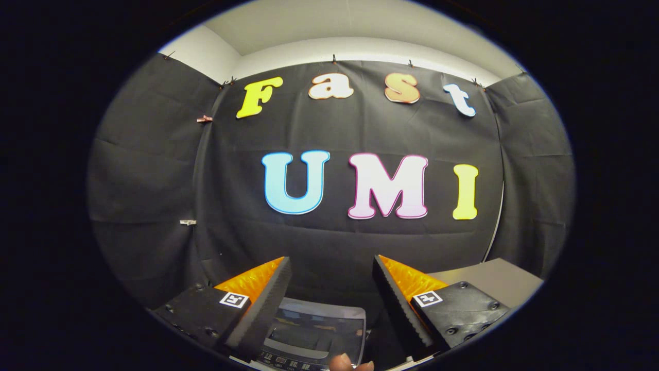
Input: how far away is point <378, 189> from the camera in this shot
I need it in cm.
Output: It's 70.0cm away.
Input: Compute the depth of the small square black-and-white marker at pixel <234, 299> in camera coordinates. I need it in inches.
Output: Looks like 2.4in.
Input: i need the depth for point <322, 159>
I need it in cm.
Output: 73.0cm.
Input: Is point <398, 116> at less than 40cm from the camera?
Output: no
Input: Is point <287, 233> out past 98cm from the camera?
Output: no
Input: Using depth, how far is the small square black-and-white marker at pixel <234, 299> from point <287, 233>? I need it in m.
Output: Just about 0.696m.
